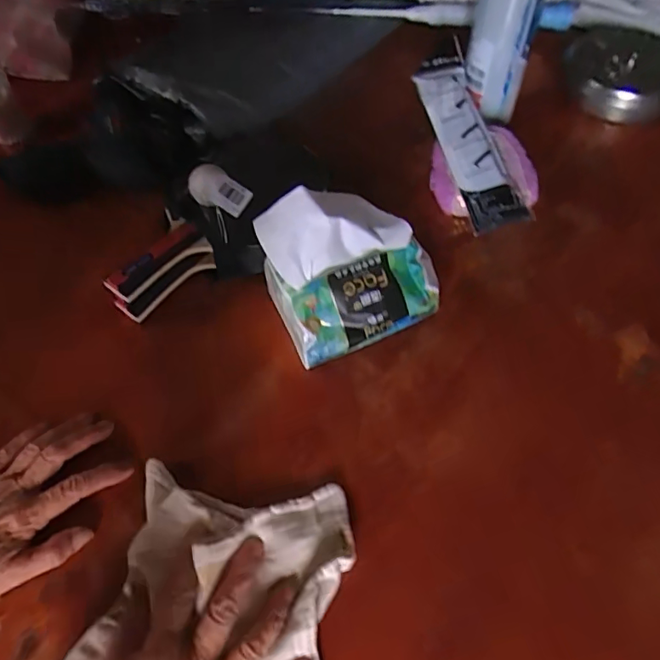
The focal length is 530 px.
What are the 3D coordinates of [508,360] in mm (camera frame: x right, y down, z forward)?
(158, 27, 466)

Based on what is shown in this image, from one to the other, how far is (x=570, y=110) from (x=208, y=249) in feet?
1.566

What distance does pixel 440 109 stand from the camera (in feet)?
1.848

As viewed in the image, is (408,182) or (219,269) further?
(408,182)

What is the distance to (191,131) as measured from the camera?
2.022 ft

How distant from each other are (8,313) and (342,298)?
34.9cm

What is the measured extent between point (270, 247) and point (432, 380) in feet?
0.591

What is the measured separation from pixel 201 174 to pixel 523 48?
0.361 m

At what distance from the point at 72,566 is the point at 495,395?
0.362 meters

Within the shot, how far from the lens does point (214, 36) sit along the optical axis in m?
0.730

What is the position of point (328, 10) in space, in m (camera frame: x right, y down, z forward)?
(-0.002, -0.414, 0.681)

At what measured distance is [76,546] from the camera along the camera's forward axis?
0.392 meters

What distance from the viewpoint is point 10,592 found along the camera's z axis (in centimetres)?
38.3

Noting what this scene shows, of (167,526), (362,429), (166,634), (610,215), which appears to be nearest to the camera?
(166,634)

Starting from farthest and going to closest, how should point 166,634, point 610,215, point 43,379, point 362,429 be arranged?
point 610,215
point 43,379
point 362,429
point 166,634

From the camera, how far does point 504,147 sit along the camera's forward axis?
558mm

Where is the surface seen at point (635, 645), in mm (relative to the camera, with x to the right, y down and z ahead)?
(206, 213, 354)

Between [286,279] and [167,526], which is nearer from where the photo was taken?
[167,526]

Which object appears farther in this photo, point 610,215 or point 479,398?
point 610,215

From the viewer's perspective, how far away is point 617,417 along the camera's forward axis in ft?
1.434

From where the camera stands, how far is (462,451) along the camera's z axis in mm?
425

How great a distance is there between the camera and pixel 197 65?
82.6cm

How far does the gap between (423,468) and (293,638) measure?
155 millimetres
